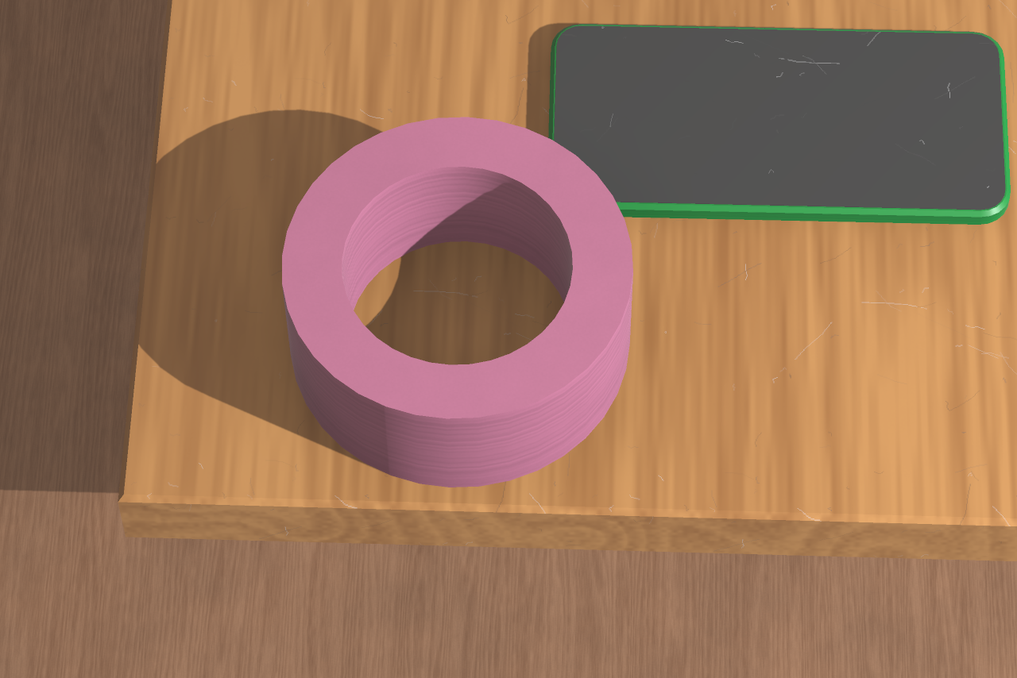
Between the spot at pixel (104,217) and the phone near (786,121), the lens is nearest to the phone near (786,121).
The spot at pixel (729,36) is at a depth of 4 ft.
The spot at pixel (816,256) sits 4 ft from the camera.
Judging by eye, the spot at pixel (493,449) is 4 ft from the camera.
From where the picture was taken, the spot at pixel (244,232) is about 4 ft away.
